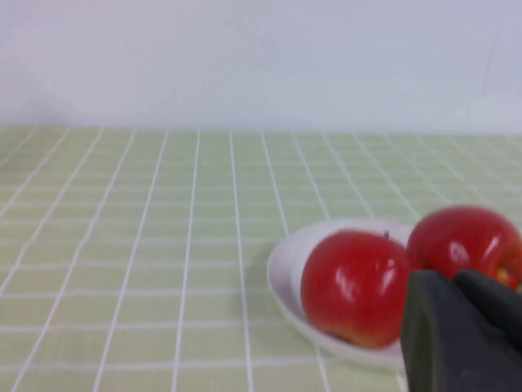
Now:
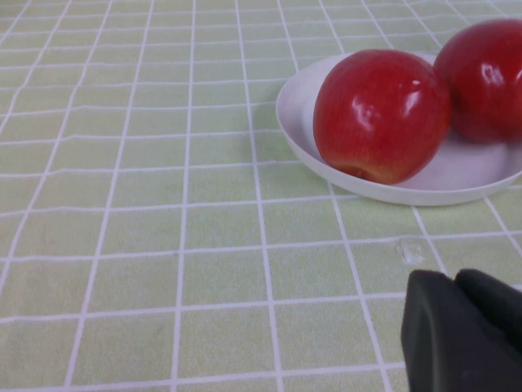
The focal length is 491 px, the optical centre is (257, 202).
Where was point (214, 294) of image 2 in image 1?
out of view
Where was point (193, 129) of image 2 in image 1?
[189, 286]
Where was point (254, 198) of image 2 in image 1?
[244, 360]
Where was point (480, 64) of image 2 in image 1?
[449, 243]
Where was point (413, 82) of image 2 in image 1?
[388, 263]
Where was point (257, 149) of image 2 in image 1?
[248, 308]
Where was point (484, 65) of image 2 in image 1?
[452, 245]
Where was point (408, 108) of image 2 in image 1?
[384, 285]
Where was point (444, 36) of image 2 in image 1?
[418, 205]
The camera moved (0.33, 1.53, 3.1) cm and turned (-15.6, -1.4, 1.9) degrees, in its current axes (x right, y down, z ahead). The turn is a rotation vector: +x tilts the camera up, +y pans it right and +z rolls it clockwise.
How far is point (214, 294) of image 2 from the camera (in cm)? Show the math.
In image 1: out of view, so can't triangulate
Estimated depth ≈ 26.4 cm
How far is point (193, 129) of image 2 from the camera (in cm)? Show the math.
In image 1: (189, 286)
Lens distortion: small
Corrected for the turn = (189, 286) rotated by (15.6, 1.4, -1.9) degrees = (202, 153)
Disparity in y = 153 − 129 = 24 px
Pixels from centre = 153 − 202 = -49 px
Depth = (focal length × move down − pixels from centre × move ahead) / disparity = (491 × 1.53 − (-49) × 3.1) / 24 = (751.23 − (-151.9)) / 24 = 903.13 / 24 = 37.6 cm
